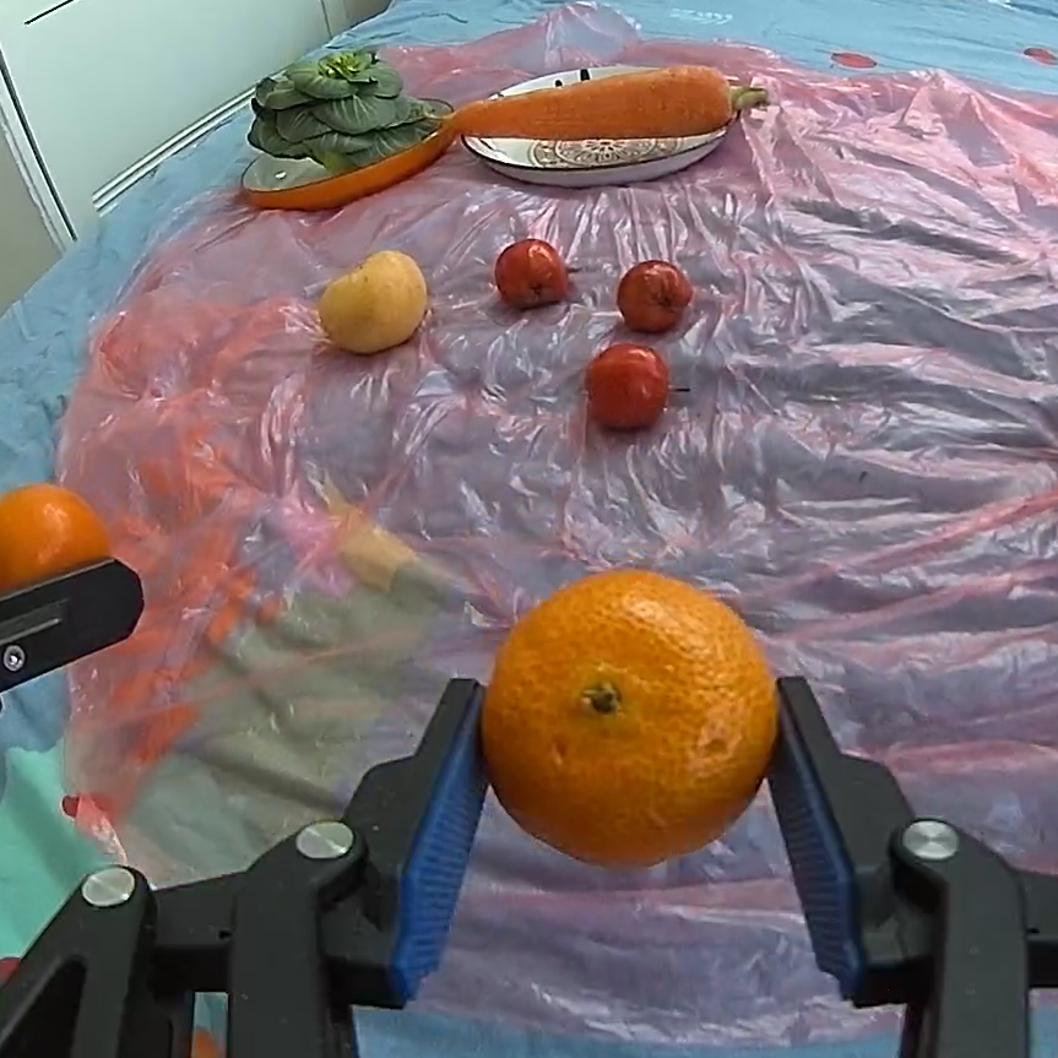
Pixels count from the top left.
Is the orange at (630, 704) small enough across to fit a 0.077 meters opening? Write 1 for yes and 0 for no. 1
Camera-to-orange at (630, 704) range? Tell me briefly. It's roughly 0.095 meters from the lens.
